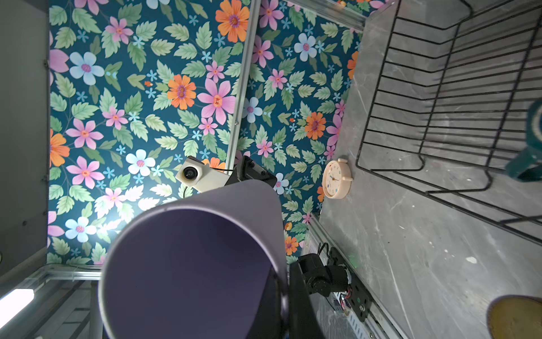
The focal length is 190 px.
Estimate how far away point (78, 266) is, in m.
0.685
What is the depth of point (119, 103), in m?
0.622
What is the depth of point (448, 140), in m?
0.352
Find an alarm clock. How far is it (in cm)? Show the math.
Location: (337, 179)
Endpoints: (337, 159), (337, 198)
Size in pixels = 198 - 159 = 39 px
Real size ~ 12.2 cm
Depth = focal length * real size / size in pixels = 190 * 12.2 / 39 = 59.4 cm
